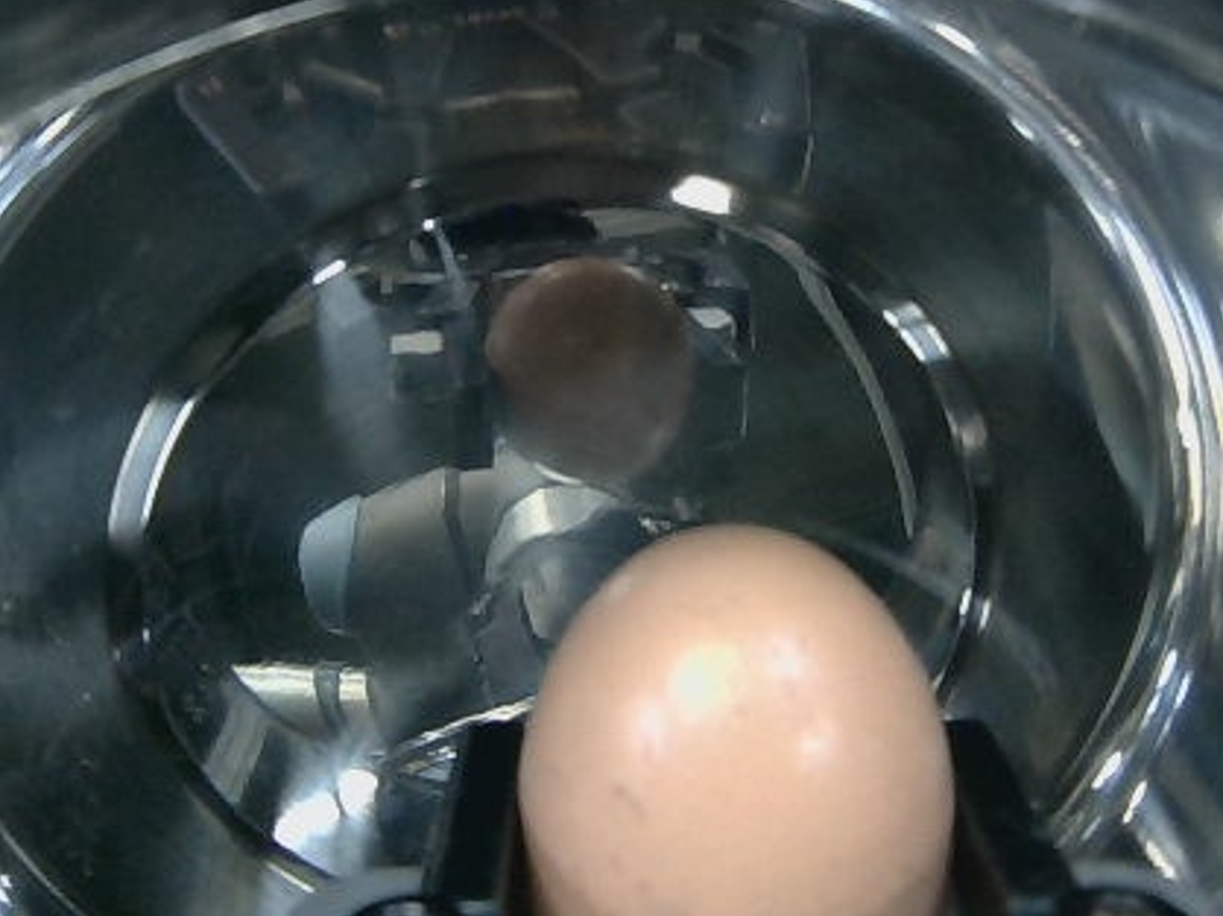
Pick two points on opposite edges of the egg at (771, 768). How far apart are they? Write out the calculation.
True size ≈ 4.2 cm
Endpoints: (522, 768), (949, 768)
Size in pixels = 949 − 522 = 427 px
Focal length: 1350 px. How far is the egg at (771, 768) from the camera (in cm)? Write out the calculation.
Distance = focal length × true size / size in pixels = 1350 × 4.2 / 427 = 13.3 cm
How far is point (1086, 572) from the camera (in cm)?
20.5
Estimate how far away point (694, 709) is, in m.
0.125
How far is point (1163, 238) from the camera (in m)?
0.178
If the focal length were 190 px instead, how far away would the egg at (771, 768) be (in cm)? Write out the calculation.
Distance = focal length × true size / size in pixels = 190 × 4.2 / 427 = 1.9 cm
